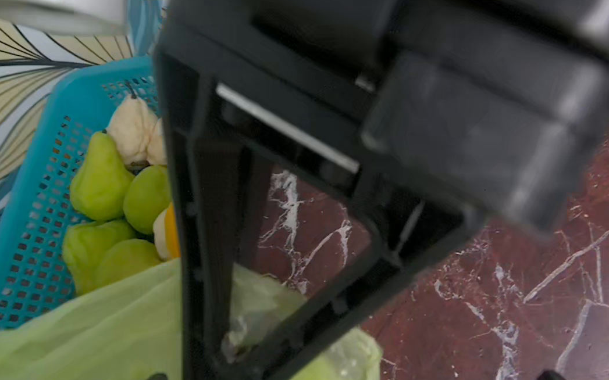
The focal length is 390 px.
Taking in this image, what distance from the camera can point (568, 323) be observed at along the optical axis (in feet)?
1.147

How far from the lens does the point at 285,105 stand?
63mm

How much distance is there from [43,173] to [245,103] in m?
0.490

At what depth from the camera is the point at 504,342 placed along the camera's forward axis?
0.360 m

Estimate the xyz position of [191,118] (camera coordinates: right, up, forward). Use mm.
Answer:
(-21, 13, 77)

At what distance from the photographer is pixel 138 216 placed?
17.90 inches

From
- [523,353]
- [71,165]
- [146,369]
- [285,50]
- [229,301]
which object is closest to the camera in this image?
[285,50]

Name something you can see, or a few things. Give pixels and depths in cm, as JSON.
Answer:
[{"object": "small pears", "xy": [109, 181], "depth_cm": 47.1}, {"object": "teal perforated plastic basket", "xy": [37, 212], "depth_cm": 46.0}]

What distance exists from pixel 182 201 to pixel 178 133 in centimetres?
1.4

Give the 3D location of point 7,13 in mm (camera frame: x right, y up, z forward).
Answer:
(-73, 42, 105)

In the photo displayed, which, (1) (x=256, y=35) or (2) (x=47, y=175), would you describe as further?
(2) (x=47, y=175)

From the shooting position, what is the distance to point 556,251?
37.6cm

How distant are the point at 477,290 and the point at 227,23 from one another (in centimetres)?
39.0

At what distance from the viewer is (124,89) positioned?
0.512 m

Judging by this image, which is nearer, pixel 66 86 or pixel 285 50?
pixel 285 50

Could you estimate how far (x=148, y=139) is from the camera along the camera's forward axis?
0.502 m

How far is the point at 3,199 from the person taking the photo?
1.850ft

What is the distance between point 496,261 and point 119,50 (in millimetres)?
573
